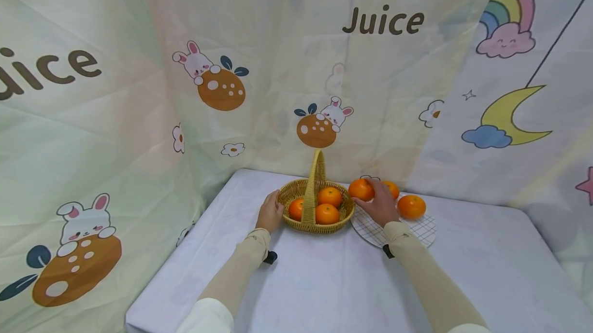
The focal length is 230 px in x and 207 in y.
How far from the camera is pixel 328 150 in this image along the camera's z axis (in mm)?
766

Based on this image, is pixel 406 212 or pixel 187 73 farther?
pixel 406 212

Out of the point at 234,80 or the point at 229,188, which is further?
the point at 229,188

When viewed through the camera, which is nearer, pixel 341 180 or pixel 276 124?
pixel 276 124

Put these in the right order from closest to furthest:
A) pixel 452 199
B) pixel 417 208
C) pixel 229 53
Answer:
pixel 229 53 < pixel 417 208 < pixel 452 199

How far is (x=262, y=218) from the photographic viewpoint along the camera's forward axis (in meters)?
0.612

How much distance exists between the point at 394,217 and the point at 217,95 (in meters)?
0.603

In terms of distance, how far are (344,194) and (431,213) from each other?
0.278 metres

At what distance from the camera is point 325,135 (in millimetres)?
723

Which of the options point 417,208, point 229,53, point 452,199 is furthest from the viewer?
point 452,199

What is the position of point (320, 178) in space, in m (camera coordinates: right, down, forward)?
(0.080, 0.046, 0.758)

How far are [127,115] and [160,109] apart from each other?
0.273ft

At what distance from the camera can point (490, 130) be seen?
0.598 metres

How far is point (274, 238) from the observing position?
0.674m

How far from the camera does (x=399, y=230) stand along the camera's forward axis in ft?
1.653

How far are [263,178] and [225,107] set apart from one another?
32.7cm

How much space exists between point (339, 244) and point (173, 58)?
71.1 cm

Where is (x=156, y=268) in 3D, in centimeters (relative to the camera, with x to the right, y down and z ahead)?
(-36.4, 29.5, 58.7)

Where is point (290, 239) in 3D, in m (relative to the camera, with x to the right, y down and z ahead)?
(-0.018, 0.241, 0.672)

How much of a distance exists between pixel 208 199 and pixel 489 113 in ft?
2.995

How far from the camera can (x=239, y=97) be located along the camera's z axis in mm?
657

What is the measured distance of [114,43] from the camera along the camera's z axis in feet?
1.198

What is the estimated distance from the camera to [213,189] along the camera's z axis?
862mm
